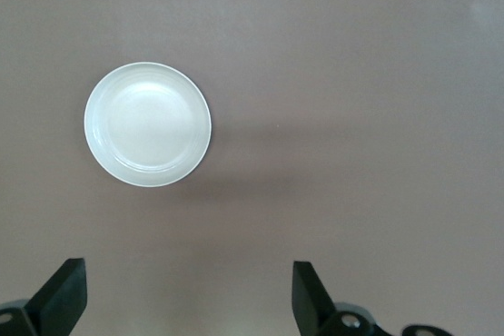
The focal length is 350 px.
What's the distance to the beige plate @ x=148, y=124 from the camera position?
Approximately 22.5 inches
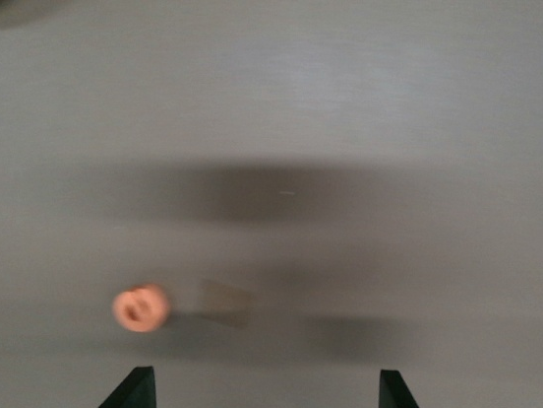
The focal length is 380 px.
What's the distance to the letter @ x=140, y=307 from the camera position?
Approximately 8.1 inches
